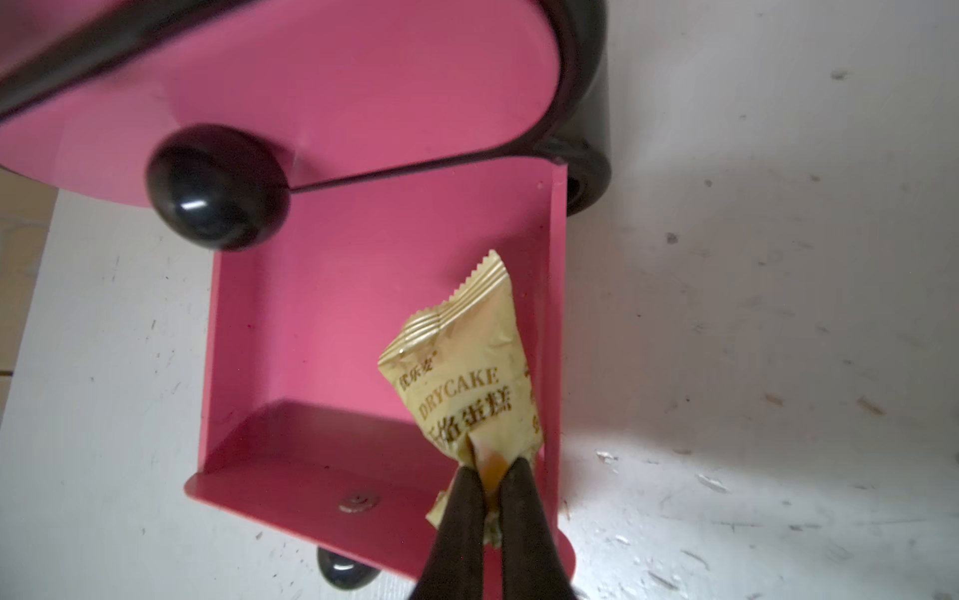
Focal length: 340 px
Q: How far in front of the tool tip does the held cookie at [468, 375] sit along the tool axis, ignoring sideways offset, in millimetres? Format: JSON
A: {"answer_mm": 10}
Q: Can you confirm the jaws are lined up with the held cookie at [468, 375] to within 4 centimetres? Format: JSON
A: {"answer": true}
